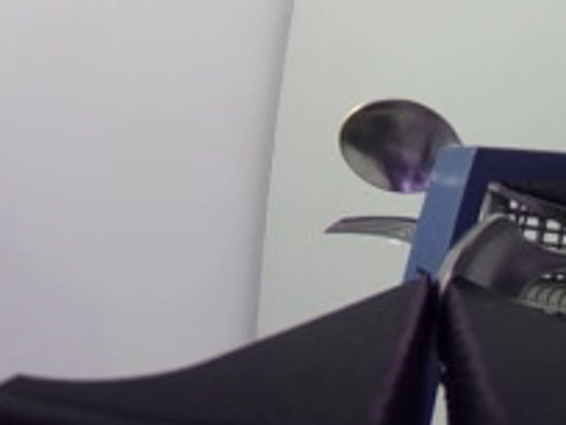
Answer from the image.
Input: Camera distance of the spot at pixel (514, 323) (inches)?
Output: The depth is 3.1 in.
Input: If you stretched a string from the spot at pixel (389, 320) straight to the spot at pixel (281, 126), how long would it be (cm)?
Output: They're about 70.0 cm apart.
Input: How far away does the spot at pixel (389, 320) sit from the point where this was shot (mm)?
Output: It's 83 mm away.
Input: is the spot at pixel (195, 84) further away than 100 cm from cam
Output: no
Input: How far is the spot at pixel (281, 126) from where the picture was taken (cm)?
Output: 77.3 cm.
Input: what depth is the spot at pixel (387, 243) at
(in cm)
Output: Somewhere near 54.9 cm.
